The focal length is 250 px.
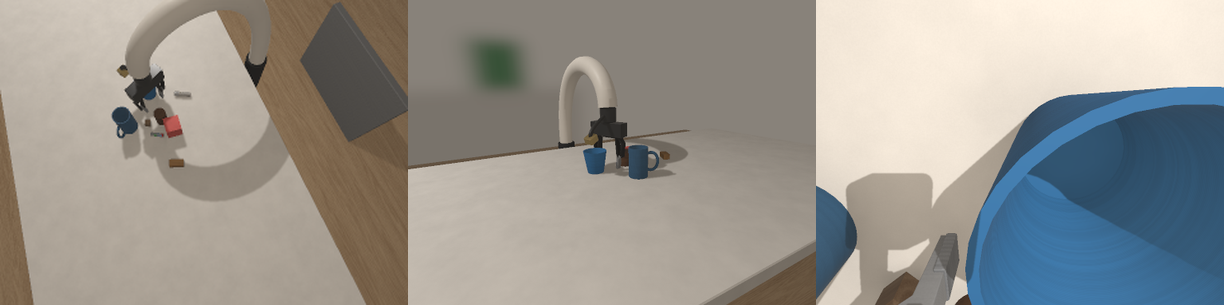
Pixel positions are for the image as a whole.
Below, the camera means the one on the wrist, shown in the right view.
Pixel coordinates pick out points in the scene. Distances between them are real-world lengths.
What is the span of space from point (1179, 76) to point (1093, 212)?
0.256 ft

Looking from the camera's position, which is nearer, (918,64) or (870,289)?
(918,64)

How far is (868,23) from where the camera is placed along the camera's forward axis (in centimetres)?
10.6

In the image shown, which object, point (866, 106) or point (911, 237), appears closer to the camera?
point (866, 106)

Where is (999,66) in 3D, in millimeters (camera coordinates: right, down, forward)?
(-9, -40, 115)

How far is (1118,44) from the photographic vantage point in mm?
114

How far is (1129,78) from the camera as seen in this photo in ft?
0.393

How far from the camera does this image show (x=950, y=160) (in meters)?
0.131

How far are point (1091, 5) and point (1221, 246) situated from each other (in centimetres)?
10.3

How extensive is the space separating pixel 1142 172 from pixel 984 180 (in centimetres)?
7.9

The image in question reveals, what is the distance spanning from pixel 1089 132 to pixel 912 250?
0.124 meters

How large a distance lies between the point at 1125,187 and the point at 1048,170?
39 mm

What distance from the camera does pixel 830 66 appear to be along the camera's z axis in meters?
0.112

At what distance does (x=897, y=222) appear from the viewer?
0.143 m

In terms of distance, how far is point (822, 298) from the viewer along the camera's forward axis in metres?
0.162

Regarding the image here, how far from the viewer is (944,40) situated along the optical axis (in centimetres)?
11.0

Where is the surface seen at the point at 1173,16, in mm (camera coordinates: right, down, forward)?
(68, -60, 111)

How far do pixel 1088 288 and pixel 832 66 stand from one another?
5.65 inches

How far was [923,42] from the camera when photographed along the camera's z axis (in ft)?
0.361

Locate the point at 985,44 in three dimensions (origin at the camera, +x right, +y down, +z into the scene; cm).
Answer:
(-1.5, -4.9, 11.1)
